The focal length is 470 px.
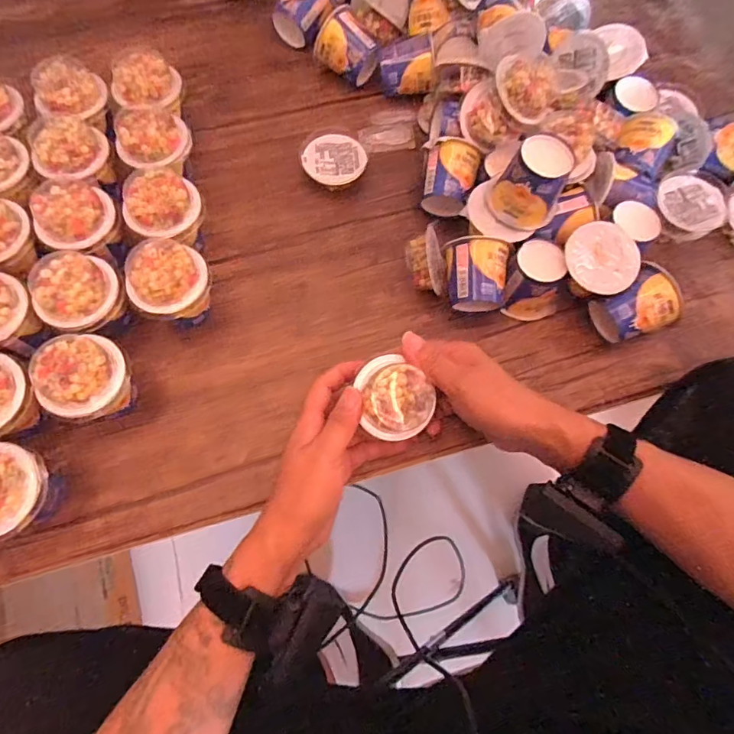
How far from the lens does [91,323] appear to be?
0.402m

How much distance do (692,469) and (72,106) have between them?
63.3 cm

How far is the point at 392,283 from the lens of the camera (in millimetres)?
492

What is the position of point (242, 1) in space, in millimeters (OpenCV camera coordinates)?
(-163, -480, 618)

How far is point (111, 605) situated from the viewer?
0.677 m

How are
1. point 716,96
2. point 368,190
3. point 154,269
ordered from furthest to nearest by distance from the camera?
point 716,96
point 368,190
point 154,269

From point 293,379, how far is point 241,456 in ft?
0.290

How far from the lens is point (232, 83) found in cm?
57.2

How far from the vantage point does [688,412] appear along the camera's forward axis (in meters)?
0.408

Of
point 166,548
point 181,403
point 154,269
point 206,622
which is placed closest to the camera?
point 206,622

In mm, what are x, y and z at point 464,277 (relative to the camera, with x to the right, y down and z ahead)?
(91, -84, 442)

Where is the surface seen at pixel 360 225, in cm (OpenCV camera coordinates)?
(-0.7, -15.5, 51.4)

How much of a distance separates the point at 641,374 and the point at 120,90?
0.595 metres

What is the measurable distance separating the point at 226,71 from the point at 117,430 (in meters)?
0.451

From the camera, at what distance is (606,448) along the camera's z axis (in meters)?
0.342

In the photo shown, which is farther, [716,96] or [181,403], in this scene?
[716,96]

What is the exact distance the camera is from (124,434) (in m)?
0.430

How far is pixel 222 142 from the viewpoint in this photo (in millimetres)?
538

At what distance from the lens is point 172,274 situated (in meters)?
0.401

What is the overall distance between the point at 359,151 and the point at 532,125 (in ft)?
0.587

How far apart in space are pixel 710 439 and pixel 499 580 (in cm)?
49.1

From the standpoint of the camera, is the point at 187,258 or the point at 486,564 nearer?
the point at 187,258

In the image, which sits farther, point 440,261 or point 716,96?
point 716,96
